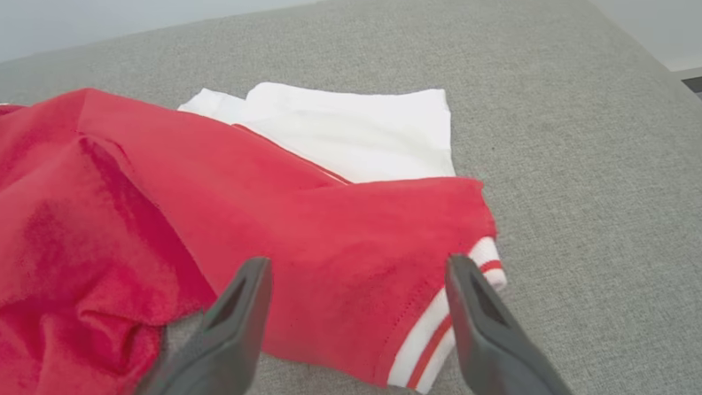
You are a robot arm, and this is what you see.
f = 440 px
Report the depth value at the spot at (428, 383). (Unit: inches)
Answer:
approximately 6.1 in
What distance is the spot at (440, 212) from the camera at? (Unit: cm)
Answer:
approximately 16.7 cm
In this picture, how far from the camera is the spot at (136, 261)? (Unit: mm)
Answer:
approximately 194 mm
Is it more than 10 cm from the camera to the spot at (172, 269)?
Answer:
yes
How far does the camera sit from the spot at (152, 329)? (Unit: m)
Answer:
approximately 0.195 m
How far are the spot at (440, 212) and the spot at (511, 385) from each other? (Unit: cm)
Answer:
approximately 10.0 cm
